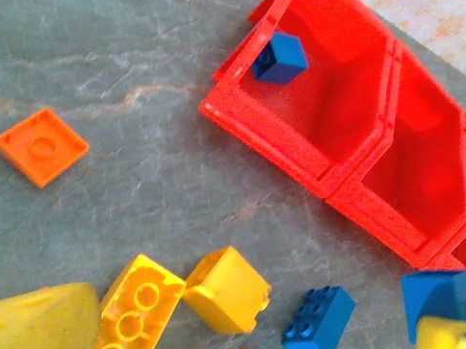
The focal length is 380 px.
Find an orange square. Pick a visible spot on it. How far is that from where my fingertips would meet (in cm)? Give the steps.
Where the fingertips would meet: at (282, 300), depth: about 9.4 cm
Orange square: at (41, 144), depth: about 20.2 cm
Ahead = object depth - fingertip depth = 20.2 - 9.4 = 10.8 cm
Right of the fingertips: about -12.8 cm
Down from the fingertips: about -4.3 cm
Straight-line distance = sqrt(ahead^2 + right^2 + down^2) = sqrt(10.8^2 + (-12.8)^2 + (-4.3)^2) = 17.3 cm
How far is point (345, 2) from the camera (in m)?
0.35
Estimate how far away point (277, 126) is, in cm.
27.1
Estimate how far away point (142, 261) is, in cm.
20.1
